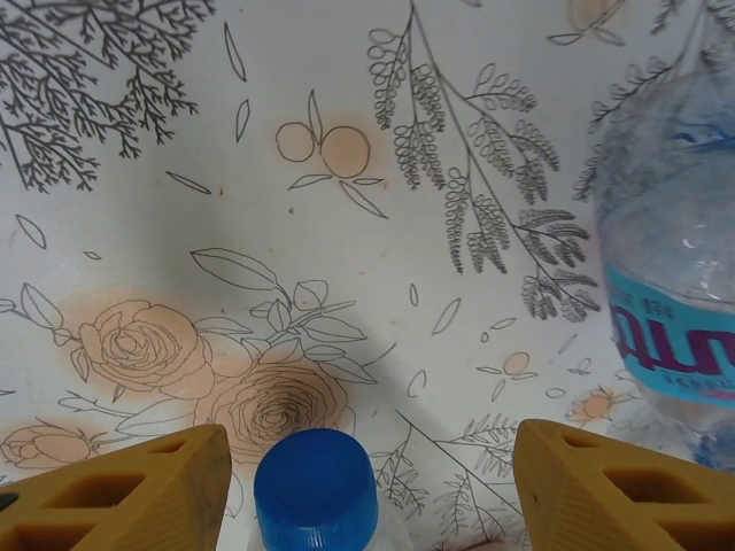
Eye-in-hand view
- 3D dist the spot at (x=265, y=185) to the blue-capped bottle located at (x=315, y=494): 7 centimeters.
- less depth (the spot at (x=659, y=409) vs the blue-capped bottle located at (x=315, y=494)): The blue-capped bottle located at (x=315, y=494).
- closer to camera (the spot at (x=596, y=214) vs the spot at (x=218, y=139)): The spot at (x=218, y=139).
- measured depth of the spot at (x=397, y=473): 16 centimeters.
- the spot at (x=265, y=185) z distance from camera: 10 centimeters.
- estimated 3D distance, the spot at (x=218, y=139) to the spot at (x=596, y=214): 10 centimeters.
- distance the spot at (x=397, y=473) to the spot at (x=46, y=501): 12 centimeters.
